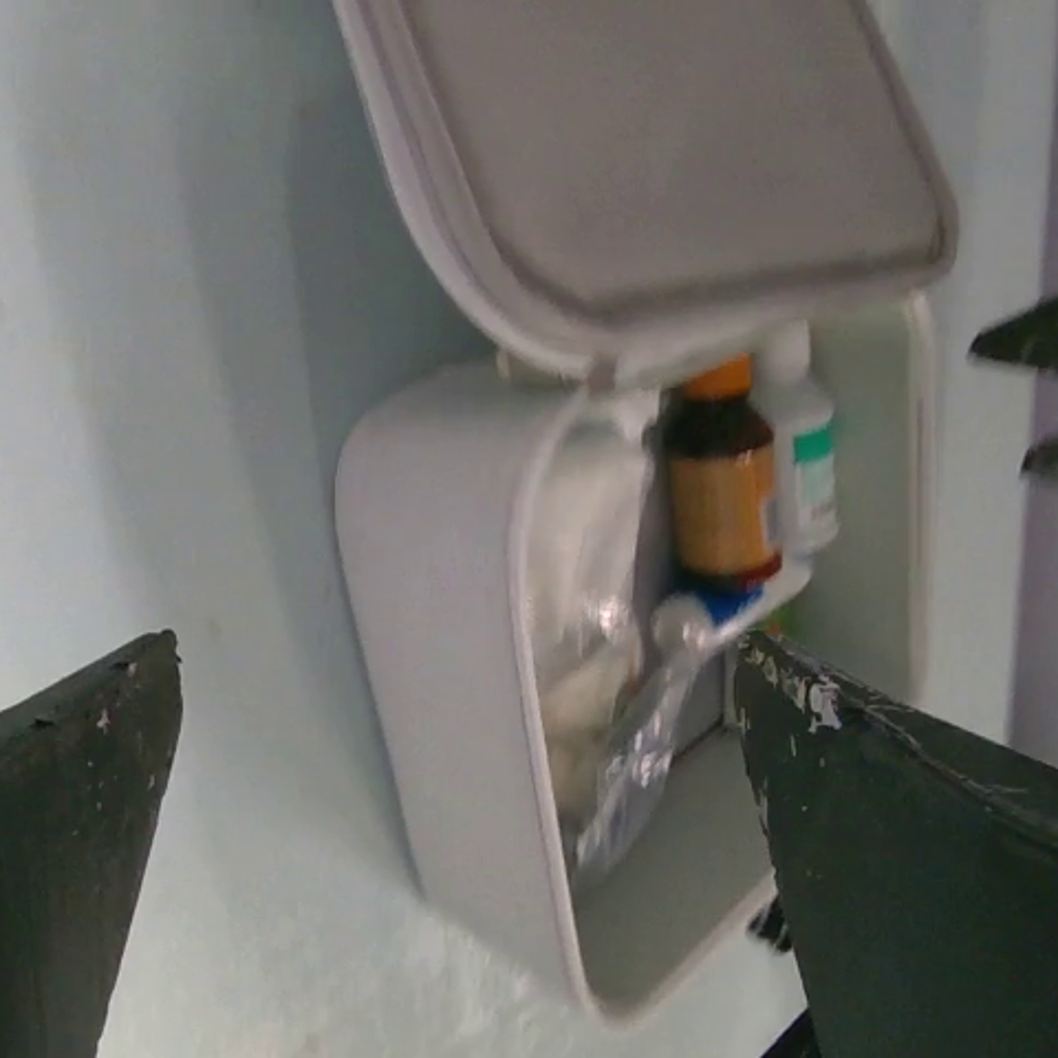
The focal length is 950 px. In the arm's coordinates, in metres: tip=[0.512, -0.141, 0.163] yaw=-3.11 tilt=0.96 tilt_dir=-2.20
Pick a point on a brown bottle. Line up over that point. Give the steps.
Brown bottle: at (719, 435)
Where the gripper would land: (97, 533)
Offset right in the image: about 0.238 m
Offset up in the image: about 0.018 m
Image right, in the arm's axes = (cos(yaw), sin(yaw)) = (cos(-3.11), sin(-3.11)) = (-1.000, -0.032)
Image up, in the arm's axes = (-sin(yaw), cos(yaw)) = (0.032, -1.000)
Move = offset right * image right + offset up * image up = 0.238 * (-1.000, -0.032) + 0.018 * (0.032, -1.000) = (-0.237, -0.026) m
Target = tip + move = (0.512, -0.141) + (-0.237, -0.026) = (0.275, -0.167) m
Distance to move = sqrt((-0.237)^2 + (-0.026)^2) = 0.238 m
Lined up already (within 0.02 m)? 0.238 >= 0.02, so no
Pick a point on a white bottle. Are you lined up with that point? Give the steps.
White bottle: at (796, 406)
Where the gripper would land: (97, 533)
Offset right in the image: about 0.287 m
Offset up in the image: about 0.028 m
Image right, in the arm's axes = (cos(yaw), sin(yaw)) = (cos(-3.11), sin(-3.11)) = (-1.000, -0.032)
Image up, in the arm's axes = (-sin(yaw), cos(yaw)) = (0.032, -1.000)
Move = offset right * image right + offset up * image up = 0.287 * (-1.000, -0.032) + 0.028 * (0.032, -1.000) = (-0.286, -0.037) m
Target = tip + move = (0.512, -0.141) + (-0.286, -0.037) = (0.226, -0.178) m
Distance to move = sqrt((-0.286)^2 + (-0.037)^2) = 0.288 m
Lined up (within 0.02 m)? 0.288 >= 0.02, so no
